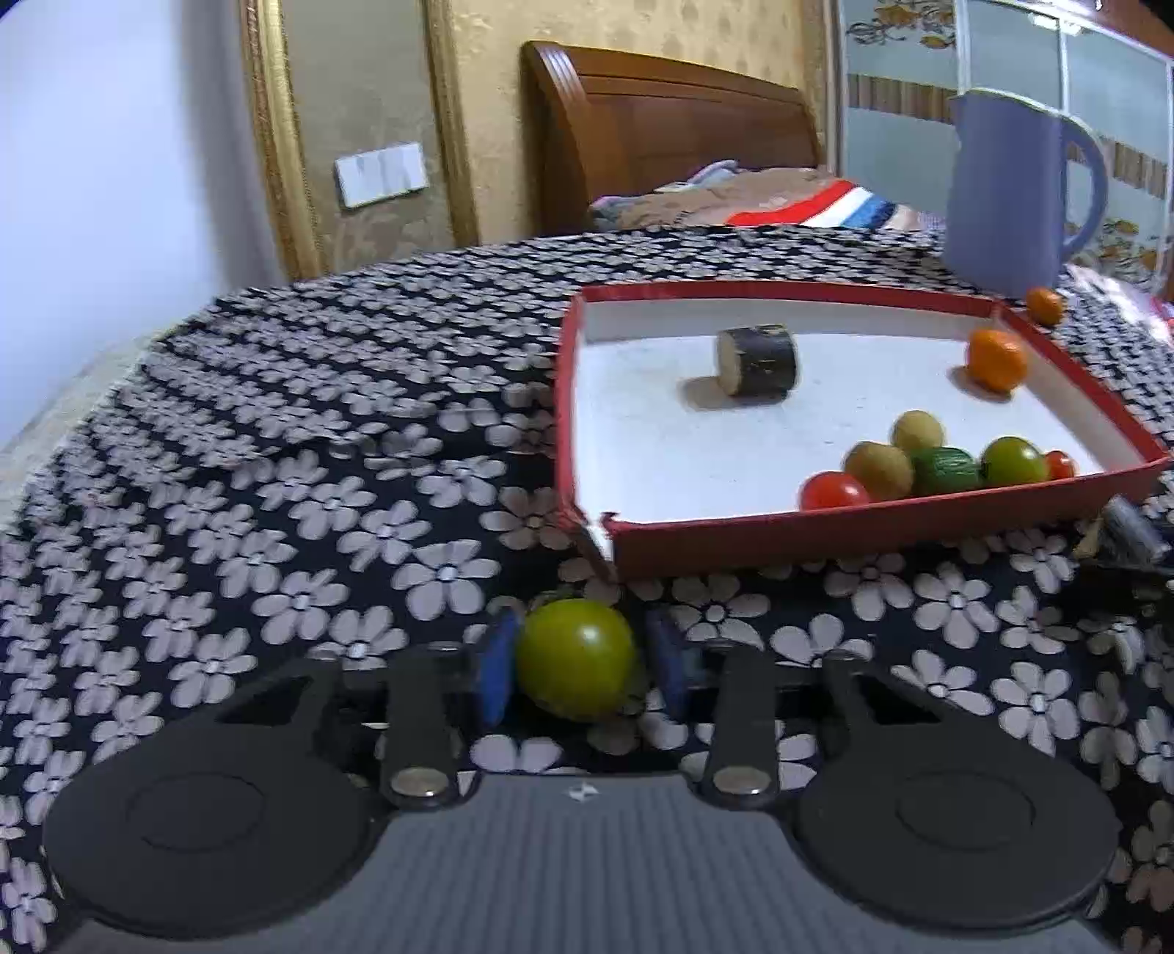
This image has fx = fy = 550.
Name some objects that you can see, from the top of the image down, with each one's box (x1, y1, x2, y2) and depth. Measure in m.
wooden headboard: [522, 41, 822, 235]; 1.104 m
white wall switch: [335, 142, 428, 208]; 0.820 m
striped blanket: [725, 179, 941, 230]; 1.427 m
red and white box: [555, 281, 1169, 579]; 0.229 m
black cylinder: [716, 324, 798, 398]; 0.251 m
orange fruit: [966, 329, 1028, 394]; 0.253 m
brown round fruit: [843, 441, 914, 500]; 0.186 m
red cherry tomato: [800, 472, 871, 510]; 0.181 m

